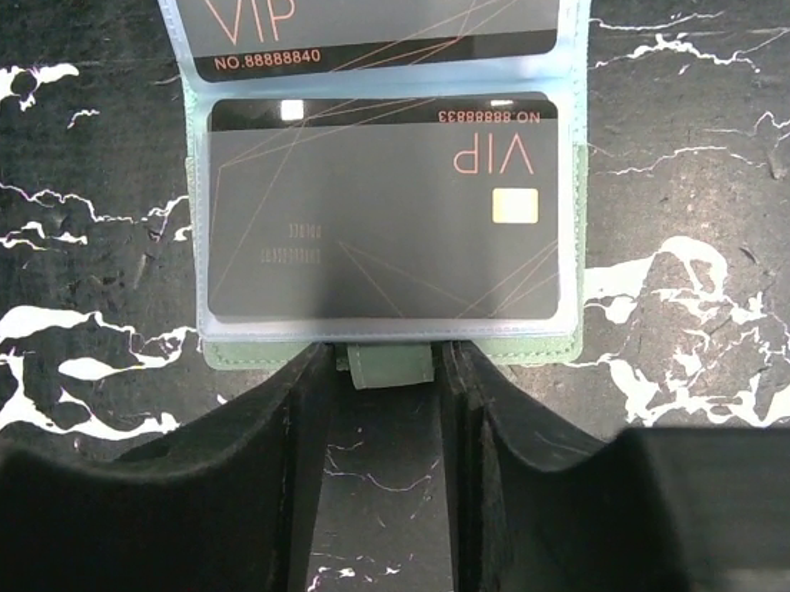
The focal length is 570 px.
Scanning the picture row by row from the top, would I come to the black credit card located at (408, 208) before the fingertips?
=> Yep
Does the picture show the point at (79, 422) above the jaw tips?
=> Nope
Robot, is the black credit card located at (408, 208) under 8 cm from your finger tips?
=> Yep
